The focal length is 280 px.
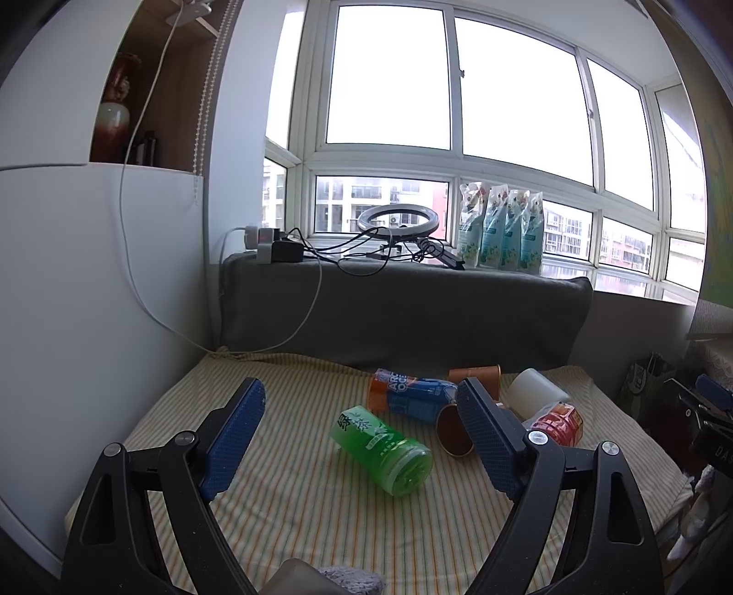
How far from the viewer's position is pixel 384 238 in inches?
29.78

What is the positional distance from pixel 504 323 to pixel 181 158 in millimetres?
781

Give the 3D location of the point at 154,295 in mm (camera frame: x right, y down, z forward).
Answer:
(-368, -16, 404)

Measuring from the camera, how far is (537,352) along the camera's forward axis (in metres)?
0.541

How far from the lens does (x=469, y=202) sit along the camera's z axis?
0.673m

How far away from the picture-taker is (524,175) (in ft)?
3.645

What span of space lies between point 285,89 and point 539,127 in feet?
4.214

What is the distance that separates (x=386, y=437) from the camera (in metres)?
0.277

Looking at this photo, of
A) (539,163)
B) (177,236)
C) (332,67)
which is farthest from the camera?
(539,163)

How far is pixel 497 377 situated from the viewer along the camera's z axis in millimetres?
387

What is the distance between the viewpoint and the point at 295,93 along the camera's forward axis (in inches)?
40.53

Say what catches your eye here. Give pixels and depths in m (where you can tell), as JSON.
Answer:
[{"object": "green cup", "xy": [383, 444], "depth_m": 0.267}, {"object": "striped cloth", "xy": [298, 513], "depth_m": 0.226}, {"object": "white wall panel", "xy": [92, 298]}]

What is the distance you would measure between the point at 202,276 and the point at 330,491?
0.511 m

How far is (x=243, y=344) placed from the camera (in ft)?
1.869

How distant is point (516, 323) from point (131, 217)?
0.748 m

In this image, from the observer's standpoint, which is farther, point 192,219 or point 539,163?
point 539,163

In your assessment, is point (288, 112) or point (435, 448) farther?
point (288, 112)

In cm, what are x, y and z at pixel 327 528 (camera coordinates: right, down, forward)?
(-3.3, 22.0, 21.0)
